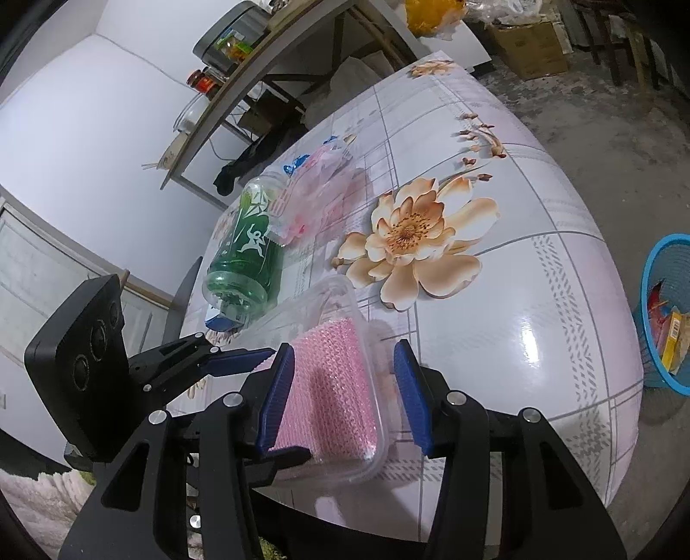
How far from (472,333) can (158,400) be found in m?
0.196

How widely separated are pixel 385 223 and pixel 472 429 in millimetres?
175

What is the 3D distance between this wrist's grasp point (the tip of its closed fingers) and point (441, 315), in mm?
60

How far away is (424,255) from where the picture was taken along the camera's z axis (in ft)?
0.554

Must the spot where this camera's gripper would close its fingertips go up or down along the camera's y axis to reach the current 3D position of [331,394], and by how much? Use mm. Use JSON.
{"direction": "down", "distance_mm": 21}

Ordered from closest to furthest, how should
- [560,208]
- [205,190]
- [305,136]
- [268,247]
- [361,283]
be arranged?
[560,208] < [361,283] < [268,247] < [305,136] < [205,190]

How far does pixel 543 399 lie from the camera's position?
3.35 inches

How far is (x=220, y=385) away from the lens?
27.7 cm

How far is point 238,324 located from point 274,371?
22.2 cm

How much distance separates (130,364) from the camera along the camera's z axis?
0.481 feet

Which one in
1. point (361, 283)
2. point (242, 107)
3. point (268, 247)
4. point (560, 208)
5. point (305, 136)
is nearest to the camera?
point (560, 208)

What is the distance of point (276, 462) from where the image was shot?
110 millimetres

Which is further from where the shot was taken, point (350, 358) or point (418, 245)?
point (418, 245)

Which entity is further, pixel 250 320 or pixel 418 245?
pixel 250 320

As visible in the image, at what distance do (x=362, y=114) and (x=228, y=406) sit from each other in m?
0.426

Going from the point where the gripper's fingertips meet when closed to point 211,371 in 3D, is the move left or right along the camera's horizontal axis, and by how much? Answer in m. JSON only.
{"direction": "left", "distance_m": 0.096}

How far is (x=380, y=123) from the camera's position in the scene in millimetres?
304

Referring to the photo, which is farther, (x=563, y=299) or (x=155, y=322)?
(x=155, y=322)

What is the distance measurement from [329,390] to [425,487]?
0.075 meters

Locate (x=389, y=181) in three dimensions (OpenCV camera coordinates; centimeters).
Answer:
(4.4, -9.7, 23.2)

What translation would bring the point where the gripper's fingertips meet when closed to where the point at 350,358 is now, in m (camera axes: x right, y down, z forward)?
(0.004, 0.004, 0.014)

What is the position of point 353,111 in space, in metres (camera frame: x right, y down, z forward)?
(0.021, -0.304, 0.393)

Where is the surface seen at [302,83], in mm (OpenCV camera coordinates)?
(-271, -1377, 1416)

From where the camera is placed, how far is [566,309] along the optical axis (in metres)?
0.095

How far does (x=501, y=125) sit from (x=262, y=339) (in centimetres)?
31.2

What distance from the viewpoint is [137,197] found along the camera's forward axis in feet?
4.063

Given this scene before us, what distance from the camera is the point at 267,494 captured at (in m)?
0.163
